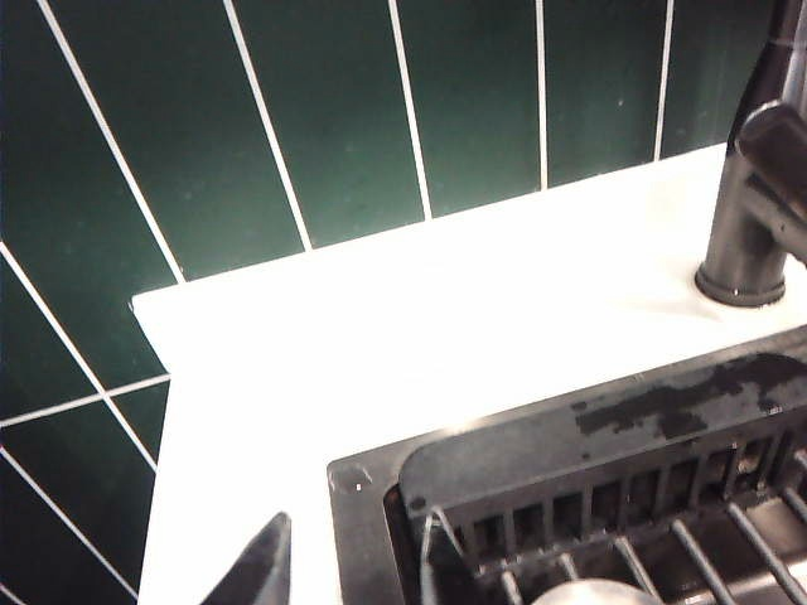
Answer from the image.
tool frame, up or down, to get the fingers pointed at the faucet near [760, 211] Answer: down
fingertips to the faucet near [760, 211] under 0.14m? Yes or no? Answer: no
